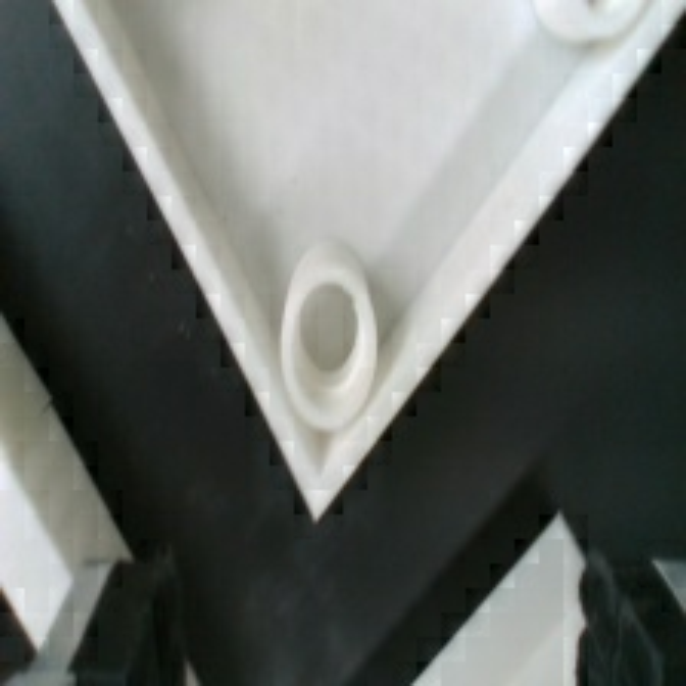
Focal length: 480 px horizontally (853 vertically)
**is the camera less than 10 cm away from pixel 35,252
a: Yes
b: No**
b

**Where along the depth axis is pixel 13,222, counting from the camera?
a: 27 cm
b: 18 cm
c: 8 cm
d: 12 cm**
b

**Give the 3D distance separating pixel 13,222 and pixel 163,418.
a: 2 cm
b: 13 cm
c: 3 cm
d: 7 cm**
d

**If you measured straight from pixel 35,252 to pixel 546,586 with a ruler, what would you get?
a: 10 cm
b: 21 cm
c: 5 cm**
b

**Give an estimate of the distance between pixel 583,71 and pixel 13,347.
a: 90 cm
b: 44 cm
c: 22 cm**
c

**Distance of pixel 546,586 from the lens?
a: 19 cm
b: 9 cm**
a

